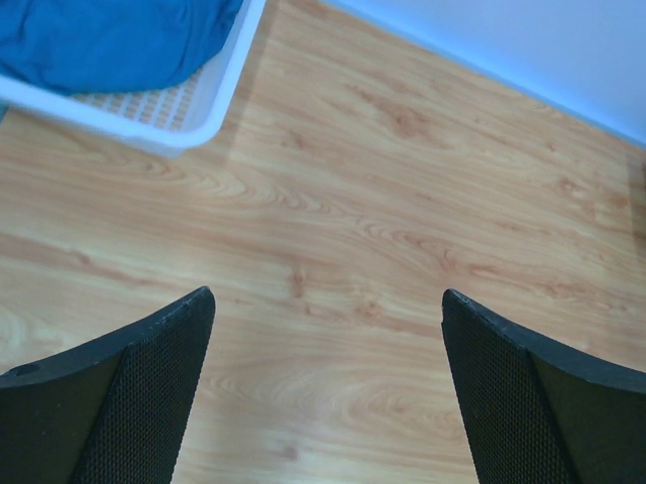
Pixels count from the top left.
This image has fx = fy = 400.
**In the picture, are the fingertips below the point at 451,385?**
No

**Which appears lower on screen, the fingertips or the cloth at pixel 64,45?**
The fingertips

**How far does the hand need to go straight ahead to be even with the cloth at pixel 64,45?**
309 mm

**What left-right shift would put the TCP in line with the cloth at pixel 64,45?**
Left: 258 mm

